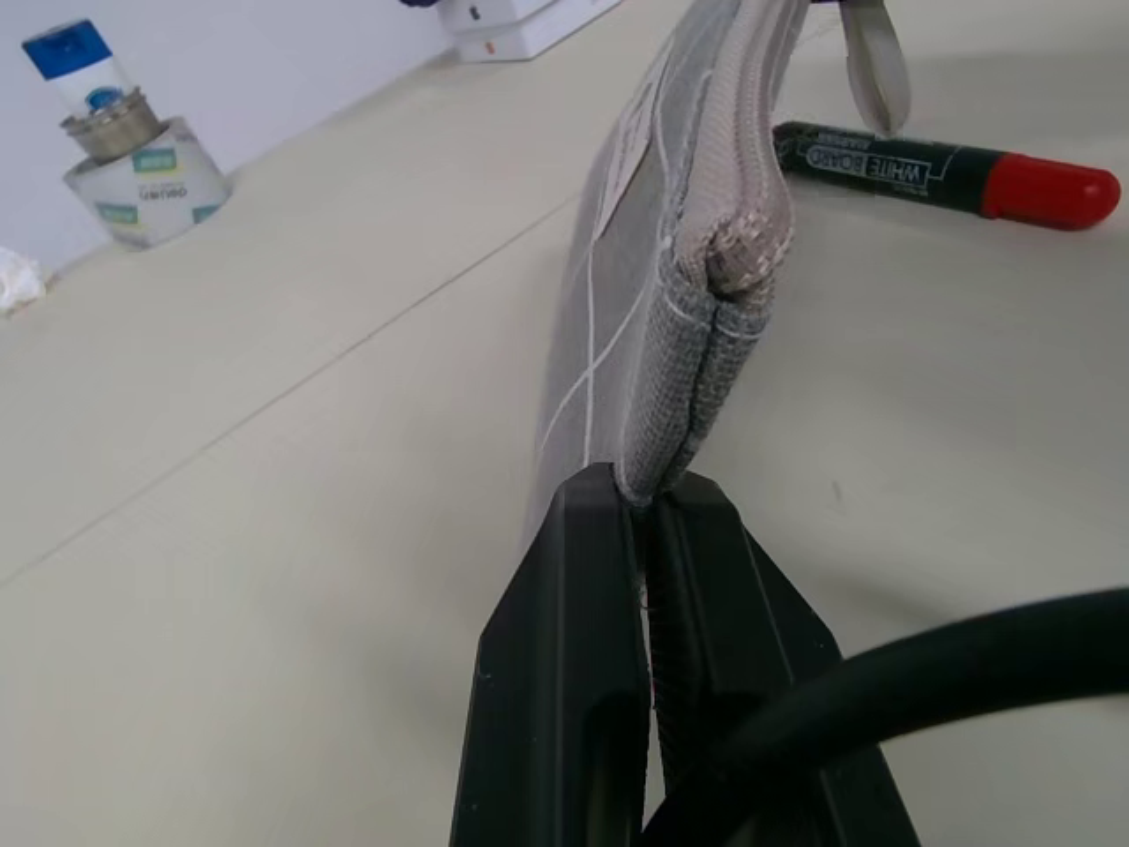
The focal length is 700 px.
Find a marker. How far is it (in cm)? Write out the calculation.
Location: (990, 184)
Edges: (941, 205), (950, 145)
Size in the image = sqrt((950 - 941)^2 + (205 - 145)^2) = 61 px
Real size ≈ 1.9 cm
Distance = focal length * real size / size in the image = 700 * 1.9 / 61 = 21.8 cm
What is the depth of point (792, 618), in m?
0.065
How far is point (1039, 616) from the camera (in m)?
0.043
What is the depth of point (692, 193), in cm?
7.0
